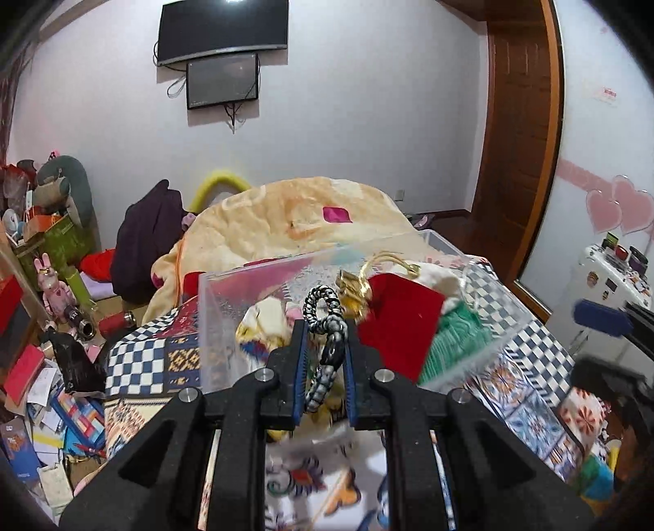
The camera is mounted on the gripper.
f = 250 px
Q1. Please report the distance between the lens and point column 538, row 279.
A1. 105.7 cm

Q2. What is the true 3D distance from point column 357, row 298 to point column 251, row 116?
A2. 142.3 cm

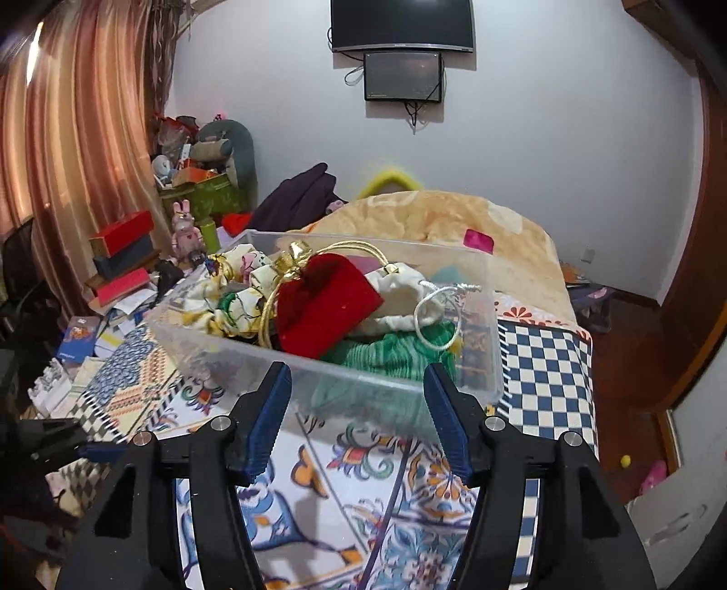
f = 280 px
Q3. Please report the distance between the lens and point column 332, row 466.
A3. 16.6 cm

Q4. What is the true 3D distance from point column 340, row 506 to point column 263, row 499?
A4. 5.1 cm

